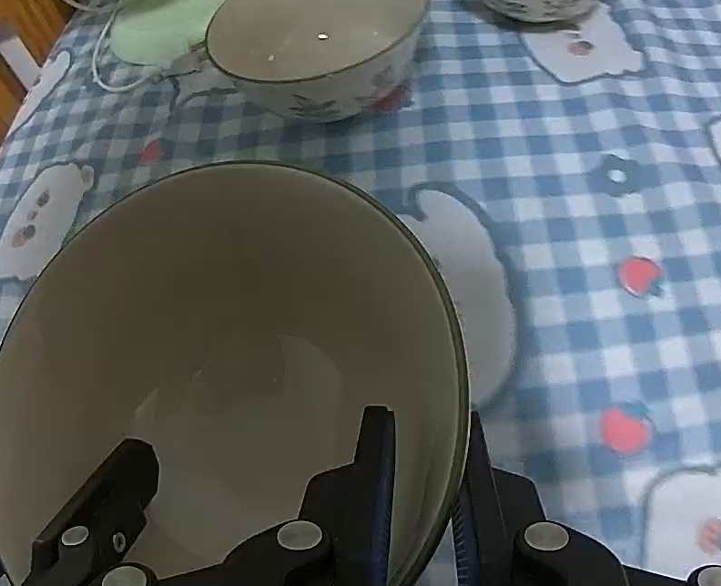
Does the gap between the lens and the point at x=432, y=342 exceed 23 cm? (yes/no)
no
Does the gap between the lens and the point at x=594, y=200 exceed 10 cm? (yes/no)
yes
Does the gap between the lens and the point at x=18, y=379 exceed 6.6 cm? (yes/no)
yes
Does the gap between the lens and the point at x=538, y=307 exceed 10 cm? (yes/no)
yes
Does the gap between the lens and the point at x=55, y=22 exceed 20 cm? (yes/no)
yes
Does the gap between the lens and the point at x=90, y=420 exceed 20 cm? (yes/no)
no
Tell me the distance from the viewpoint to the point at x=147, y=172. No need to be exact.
34 cm
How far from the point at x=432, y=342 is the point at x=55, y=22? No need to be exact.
60 cm
